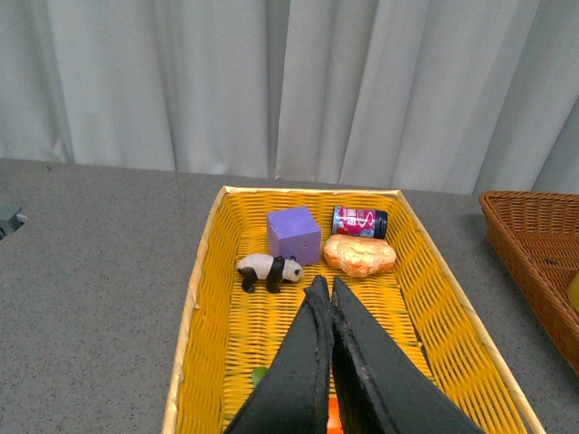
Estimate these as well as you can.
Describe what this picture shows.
A dark gripper reaches over a yellow tray holding a purple block, a can, a piece of bread, a toy panda and a few other small items, on a grey surface in front of a pale curtain.

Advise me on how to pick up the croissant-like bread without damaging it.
Grip gently around its sides.

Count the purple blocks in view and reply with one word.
One

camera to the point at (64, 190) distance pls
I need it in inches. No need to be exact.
25 inches.

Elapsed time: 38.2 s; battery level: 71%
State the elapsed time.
The elapsed time is 38.2 s.

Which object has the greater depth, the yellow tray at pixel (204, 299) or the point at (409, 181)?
The point at (409, 181).

